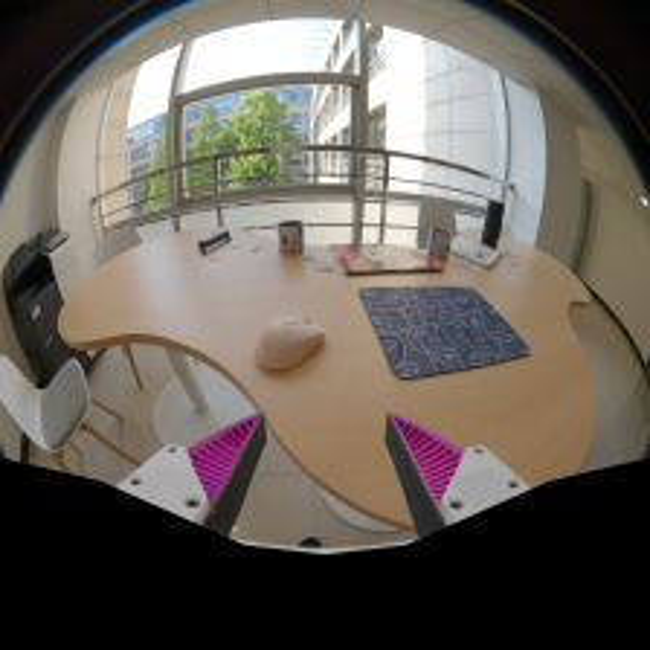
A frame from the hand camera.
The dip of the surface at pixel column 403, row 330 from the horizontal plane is 1°.
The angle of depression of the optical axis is 37°.
